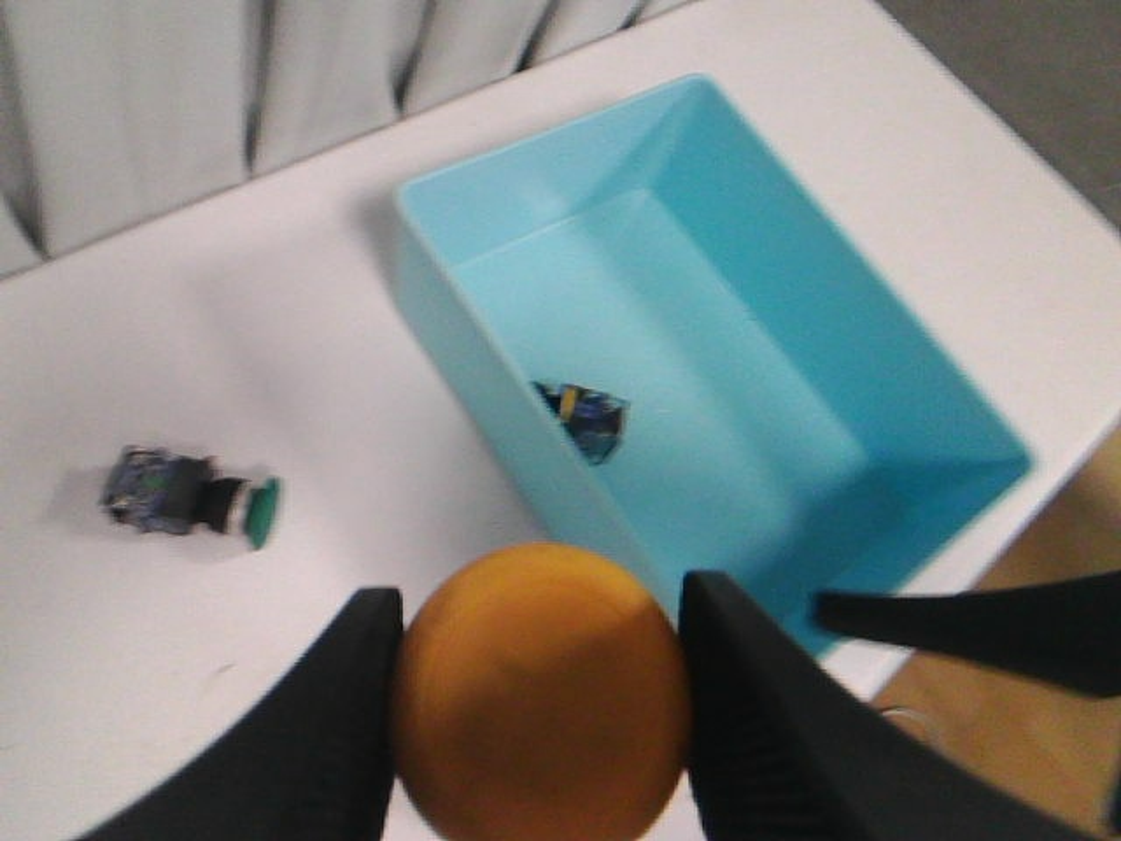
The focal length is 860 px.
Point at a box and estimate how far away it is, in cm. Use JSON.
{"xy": [633, 253], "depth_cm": 59.4}
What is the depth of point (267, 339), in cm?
50.1
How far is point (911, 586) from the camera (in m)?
0.545
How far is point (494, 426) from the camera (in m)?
0.481
